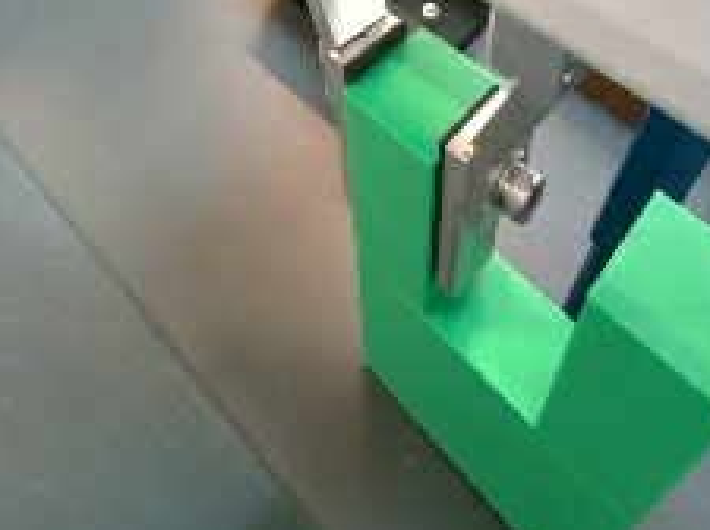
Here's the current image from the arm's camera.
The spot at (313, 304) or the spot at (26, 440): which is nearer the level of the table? spot at (313, 304)
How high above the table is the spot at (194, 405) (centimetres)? 1.6
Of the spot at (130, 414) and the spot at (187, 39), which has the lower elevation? spot at (187, 39)
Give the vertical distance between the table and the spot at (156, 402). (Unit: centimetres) 2.5
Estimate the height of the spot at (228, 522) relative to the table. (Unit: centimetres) 2.9
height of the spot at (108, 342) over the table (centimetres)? 2.4
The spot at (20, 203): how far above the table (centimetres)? 1.9
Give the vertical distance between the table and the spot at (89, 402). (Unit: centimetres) 3.8
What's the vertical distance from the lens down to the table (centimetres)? 18.3
